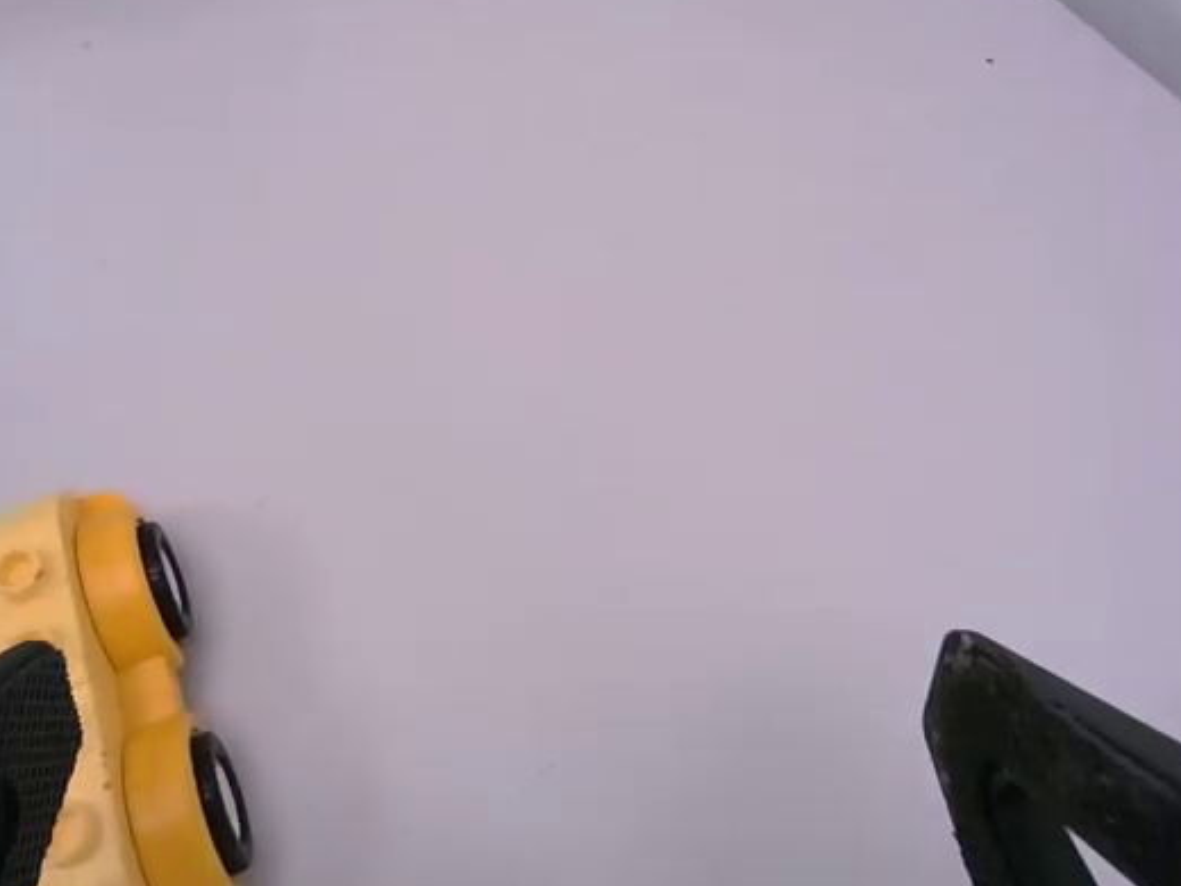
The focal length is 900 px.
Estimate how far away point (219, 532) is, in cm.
21.4
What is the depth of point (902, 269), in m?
0.27
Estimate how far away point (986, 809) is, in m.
0.08
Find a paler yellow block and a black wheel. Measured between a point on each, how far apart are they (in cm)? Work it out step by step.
Paler yellow block: pixel (76, 575), depth ≈ 17.1 cm
Black wheel: pixel (162, 571), depth ≈ 18.2 cm
Offset across the image ≈ 1.3 cm
Depth offset = 18.2 - 17.1 = 1.1 cm
Total distance = √(offset across the image² + depth offset²) = √(1.3² + 1.1²) = 1.7 cm
